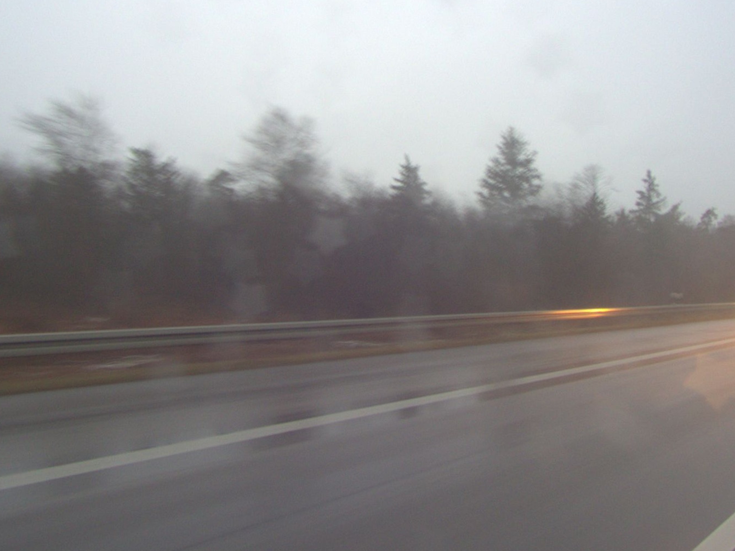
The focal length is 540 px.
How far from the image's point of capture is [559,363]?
10.6m

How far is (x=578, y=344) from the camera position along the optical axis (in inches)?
539

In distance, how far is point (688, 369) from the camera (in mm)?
9733

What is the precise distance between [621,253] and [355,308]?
2387cm

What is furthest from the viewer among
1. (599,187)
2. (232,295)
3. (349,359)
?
(599,187)

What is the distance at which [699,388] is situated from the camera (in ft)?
26.8

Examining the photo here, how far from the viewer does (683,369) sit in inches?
391

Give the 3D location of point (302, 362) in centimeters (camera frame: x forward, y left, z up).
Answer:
(1038, 125, -162)

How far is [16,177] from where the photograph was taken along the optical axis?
145ft

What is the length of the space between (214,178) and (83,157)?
26.7 metres

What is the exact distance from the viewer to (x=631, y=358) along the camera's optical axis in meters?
11.7

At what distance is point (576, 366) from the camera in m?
10.3

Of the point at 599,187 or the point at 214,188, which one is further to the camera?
the point at 214,188

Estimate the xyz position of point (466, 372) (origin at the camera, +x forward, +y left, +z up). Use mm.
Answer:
(9406, -1682, -1597)

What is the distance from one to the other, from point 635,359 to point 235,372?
26.4 ft

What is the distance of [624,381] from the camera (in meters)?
8.62

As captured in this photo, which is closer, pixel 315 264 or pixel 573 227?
pixel 315 264

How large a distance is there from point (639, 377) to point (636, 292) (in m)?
45.0

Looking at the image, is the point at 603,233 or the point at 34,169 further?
the point at 603,233

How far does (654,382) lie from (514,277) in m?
36.2

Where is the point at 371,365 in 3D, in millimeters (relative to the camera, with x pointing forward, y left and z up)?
(10043, -71, -1592)

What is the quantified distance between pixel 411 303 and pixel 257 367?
36829 millimetres

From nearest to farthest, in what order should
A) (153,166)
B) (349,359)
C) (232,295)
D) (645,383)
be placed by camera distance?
(645,383), (349,359), (232,295), (153,166)
